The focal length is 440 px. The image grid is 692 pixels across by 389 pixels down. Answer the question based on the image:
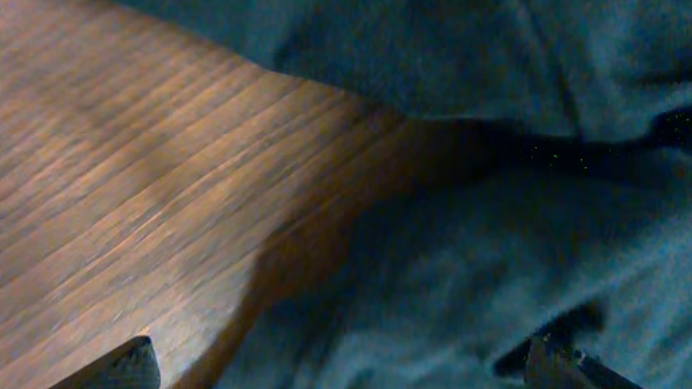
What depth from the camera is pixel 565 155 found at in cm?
13.5

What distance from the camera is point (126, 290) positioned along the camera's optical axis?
0.120 m

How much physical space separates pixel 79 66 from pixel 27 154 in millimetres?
26

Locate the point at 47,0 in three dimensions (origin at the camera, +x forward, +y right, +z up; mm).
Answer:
(101, -69, 45)

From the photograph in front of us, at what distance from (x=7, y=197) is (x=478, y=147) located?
0.422 feet

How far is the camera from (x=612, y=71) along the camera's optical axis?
12.6 centimetres

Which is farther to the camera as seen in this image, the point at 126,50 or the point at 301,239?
the point at 301,239

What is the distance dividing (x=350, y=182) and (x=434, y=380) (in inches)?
2.80

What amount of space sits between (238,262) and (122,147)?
0.044 m

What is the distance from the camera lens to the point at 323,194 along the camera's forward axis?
0.410 ft

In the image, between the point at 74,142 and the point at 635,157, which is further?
the point at 635,157

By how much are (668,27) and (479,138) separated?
63 millimetres

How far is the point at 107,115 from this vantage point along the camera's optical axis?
4.29 inches

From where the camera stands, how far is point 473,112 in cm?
12.4

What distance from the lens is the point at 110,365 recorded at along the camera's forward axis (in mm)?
77

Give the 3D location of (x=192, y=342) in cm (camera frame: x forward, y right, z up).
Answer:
(12.8, -4.6, -4.4)

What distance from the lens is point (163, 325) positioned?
0.409ft

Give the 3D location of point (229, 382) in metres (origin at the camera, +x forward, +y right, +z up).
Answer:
(0.131, -0.035, -0.057)

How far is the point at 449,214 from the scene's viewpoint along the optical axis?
12.8 cm

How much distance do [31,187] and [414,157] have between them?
0.102 m

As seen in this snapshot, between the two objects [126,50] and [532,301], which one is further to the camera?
[532,301]
